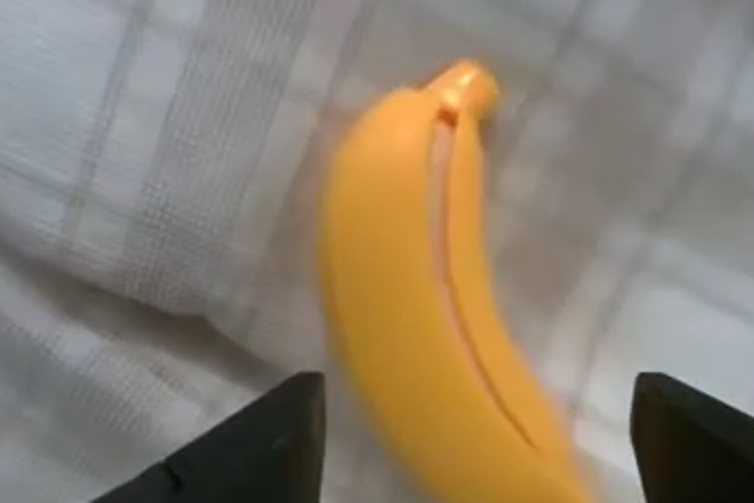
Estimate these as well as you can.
Carrying the white cloth near (52, 69) to the banana near (464, 422) means a horizontal move to the right in the frame.
Vertical direction in the photo, the banana near (464, 422) to the white cloth near (52, 69): up.
